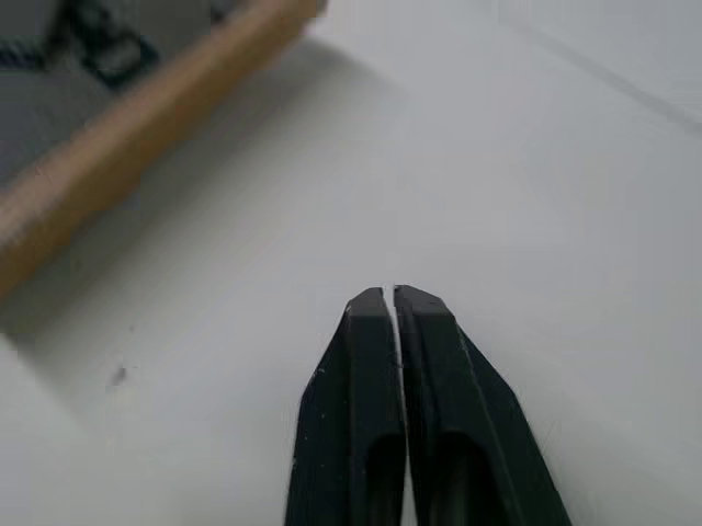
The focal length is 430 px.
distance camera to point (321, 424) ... 2.4 inches.
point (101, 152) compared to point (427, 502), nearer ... Point (427, 502).
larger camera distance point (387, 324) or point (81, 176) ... Point (81, 176).
